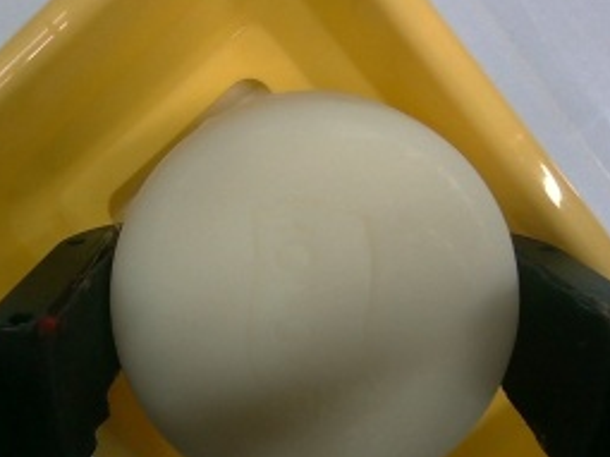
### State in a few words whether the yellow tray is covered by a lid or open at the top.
Open at the top

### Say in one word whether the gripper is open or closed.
Open

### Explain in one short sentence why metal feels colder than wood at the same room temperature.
Metal conducts heat away from your skin faster than wood does.

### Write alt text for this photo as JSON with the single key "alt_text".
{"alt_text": "A smooth, round off-white object between two black gripper fingers above a glossy yellow tray."}

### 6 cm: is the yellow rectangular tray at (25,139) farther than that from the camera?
Yes.

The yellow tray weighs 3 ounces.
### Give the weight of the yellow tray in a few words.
3 ounces

